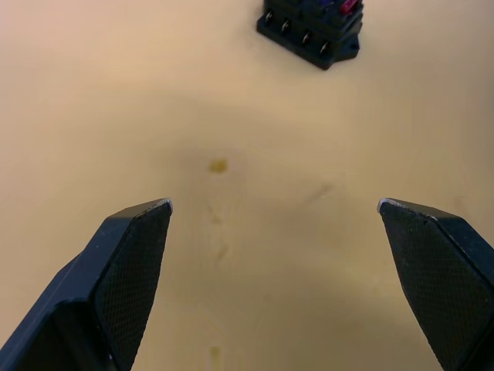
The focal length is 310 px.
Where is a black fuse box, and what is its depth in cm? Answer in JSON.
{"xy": [319, 30], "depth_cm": 19.6}
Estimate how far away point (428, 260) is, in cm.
7.6
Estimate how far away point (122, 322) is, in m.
0.065
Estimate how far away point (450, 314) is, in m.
0.067
